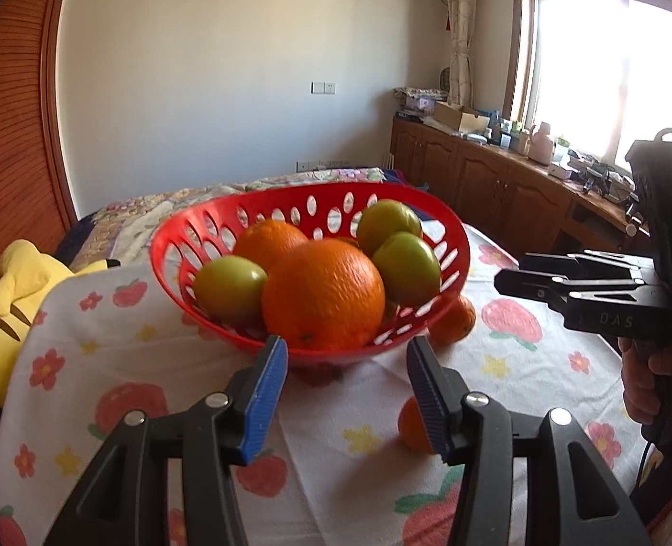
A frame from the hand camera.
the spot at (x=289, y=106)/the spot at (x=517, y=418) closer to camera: the spot at (x=517, y=418)
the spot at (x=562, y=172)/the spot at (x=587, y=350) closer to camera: the spot at (x=587, y=350)
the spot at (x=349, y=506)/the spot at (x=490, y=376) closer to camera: the spot at (x=349, y=506)
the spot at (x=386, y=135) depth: 2.148 meters
